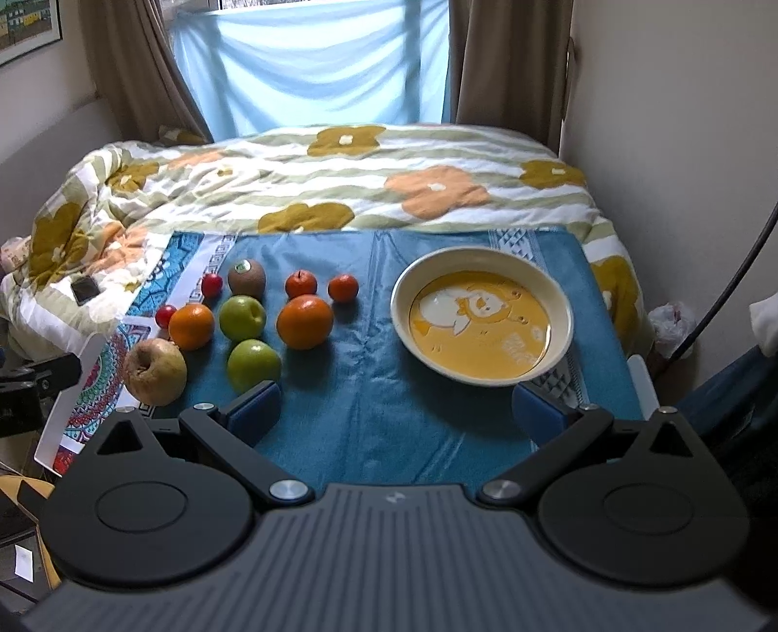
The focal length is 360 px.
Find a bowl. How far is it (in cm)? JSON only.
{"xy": [466, 259], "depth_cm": 45.3}
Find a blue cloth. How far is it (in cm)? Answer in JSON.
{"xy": [295, 64], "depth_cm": 138.4}
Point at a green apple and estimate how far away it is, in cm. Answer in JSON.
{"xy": [241, 317], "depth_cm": 36.8}
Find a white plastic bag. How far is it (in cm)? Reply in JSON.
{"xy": [674, 321], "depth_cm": 72.4}
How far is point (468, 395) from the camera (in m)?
0.340
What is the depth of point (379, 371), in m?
0.362
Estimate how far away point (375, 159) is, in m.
1.130
